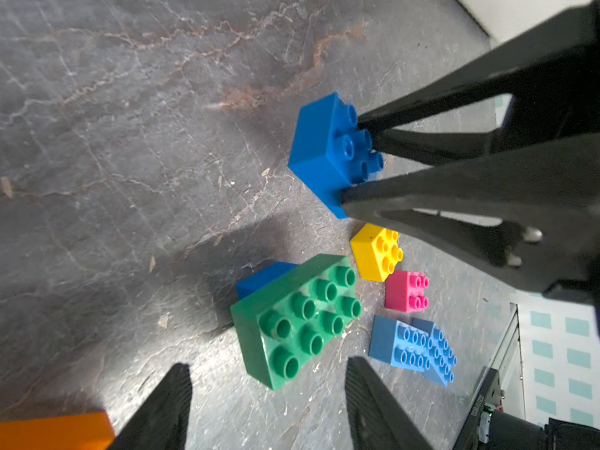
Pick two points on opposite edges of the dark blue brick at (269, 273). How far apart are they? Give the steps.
Real size ≈ 3.2 cm
Edge pixels: (237, 292), (289, 263)
Size in pixels = √((289 − 237)² + (292 − 263)²) = 60 px
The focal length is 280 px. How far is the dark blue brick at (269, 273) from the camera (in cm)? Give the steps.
Depth = focal length × real size / size in pixels = 280 × 3.2 / 60 = 14.9 cm
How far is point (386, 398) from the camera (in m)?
0.072
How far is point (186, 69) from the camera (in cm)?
13.2
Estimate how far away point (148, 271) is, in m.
0.119
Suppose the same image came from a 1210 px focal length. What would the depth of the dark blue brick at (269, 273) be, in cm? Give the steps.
Depth = focal length × real size / size in pixels = 1210 × 3.2 / 60 = 64.5 cm
